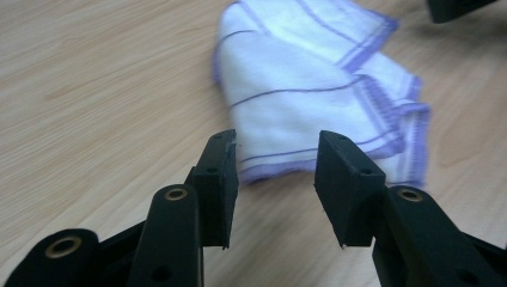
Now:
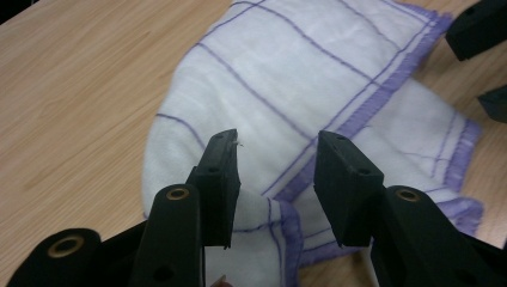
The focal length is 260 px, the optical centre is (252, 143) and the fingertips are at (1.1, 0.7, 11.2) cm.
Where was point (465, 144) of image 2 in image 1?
[416, 88]
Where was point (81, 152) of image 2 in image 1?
[105, 77]
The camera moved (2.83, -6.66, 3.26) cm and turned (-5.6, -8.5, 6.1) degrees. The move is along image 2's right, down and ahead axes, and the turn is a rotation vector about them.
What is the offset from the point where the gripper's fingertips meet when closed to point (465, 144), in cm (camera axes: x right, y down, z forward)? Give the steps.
Same point in image 1: (416, 88)
Lens distortion: small
With the camera's turn undone = (416, 88) rotated by (5.6, 8.5, -6.1) degrees = (473, 30)
Shift in y = 30 - 144 = -114 px
Pixels from centre = 30 - 143 = -113 px
Depth = (focal length * move down - pixels from centre * move ahead) / shift = (260 * (-6.66) - (-113) * 3.26) / (-114) = (-1731.6 - (-368.38)) / (-114) = -1363.22 / (-114) = 12.0 cm
Right of the camera ~ 10.0 cm
Down from the camera ~ 0.0 cm
Offset = (right, down, depth) - fingertips = (10.0, 0.0, 12.0) - (1.1, 0.7, 11.2) = (8.9, -0.7, 0.8) cm
Between the fingers? no
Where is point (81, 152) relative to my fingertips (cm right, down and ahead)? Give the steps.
Same point in image 1: (105, 77)
Lens distortion: small
With the camera's turn undone = (105, 77) rotated by (5.6, 8.5, -6.1) degrees = (142, 68)
Shift in y = 68 - 152 = -84 px
Pixels from centre = 68 - 143 = -75 px
Depth = (focal length * move down - pixels from centre * move ahead) / shift = (260 * (-6.66) - (-75) * 3.26) / (-84) = (-1731.6 - (-244.5)) / (-84) = -1487.1 / (-84) = 17.7 cm
Right of the camera = (x - centre x) * depth / focal length = (81 - 252) * 17.7 / 260 = -11.6 cm
Down from the camera = (y - centre y) * depth / focal length = (152 - 143) * 17.7 / 260 = 0.6 cm
Offset = (right, down, depth) - fingertips = (-11.6, 0.6, 17.7) - (1.1, 0.7, 11.2) = (-12.7, -0.1, 6.5) cm
Between the fingers? no
